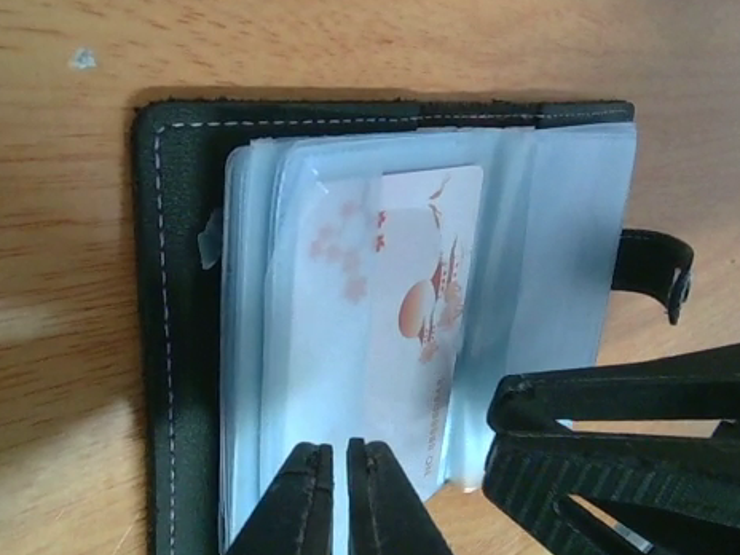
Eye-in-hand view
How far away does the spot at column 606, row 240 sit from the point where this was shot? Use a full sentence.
Looking through the camera, the spot at column 606, row 240 is about 0.19 meters away.
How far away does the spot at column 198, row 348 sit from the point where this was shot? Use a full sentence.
Looking through the camera, the spot at column 198, row 348 is about 0.10 meters away.
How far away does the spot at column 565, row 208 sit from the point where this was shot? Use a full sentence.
Looking through the camera, the spot at column 565, row 208 is about 0.17 meters away.
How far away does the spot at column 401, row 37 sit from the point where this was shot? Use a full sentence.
Looking through the camera, the spot at column 401, row 37 is about 0.12 meters away.
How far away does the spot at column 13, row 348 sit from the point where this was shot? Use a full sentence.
Looking through the camera, the spot at column 13, row 348 is about 0.08 meters away.
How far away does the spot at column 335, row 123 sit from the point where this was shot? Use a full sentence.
Looking through the camera, the spot at column 335, row 123 is about 0.11 meters away.
